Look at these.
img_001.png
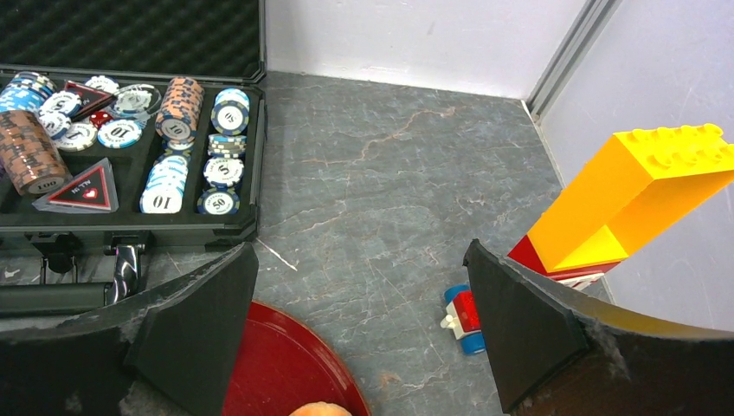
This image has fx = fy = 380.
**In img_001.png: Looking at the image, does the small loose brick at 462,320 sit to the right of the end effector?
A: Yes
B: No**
A

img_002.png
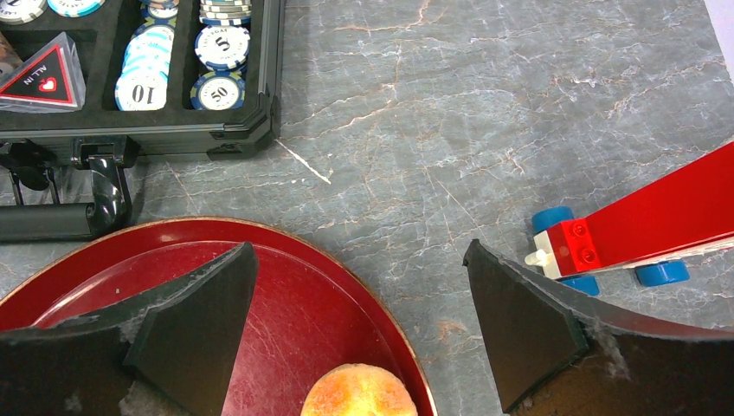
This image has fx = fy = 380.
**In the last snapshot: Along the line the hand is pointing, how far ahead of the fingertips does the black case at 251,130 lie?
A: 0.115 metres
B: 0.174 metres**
A

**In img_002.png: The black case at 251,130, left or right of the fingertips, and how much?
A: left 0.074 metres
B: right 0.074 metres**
A

